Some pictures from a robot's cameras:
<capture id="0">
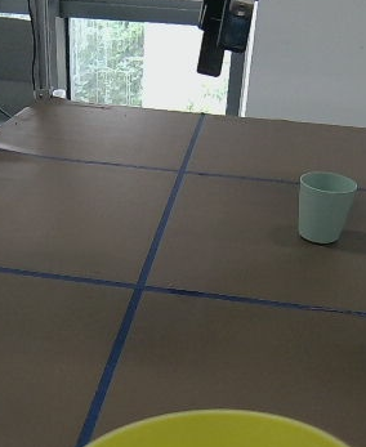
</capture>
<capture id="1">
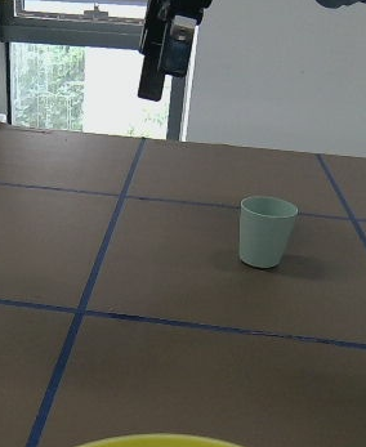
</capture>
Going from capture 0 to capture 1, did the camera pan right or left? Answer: right
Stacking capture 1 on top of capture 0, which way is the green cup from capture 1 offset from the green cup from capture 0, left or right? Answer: left
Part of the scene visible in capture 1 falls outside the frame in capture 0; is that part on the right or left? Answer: right
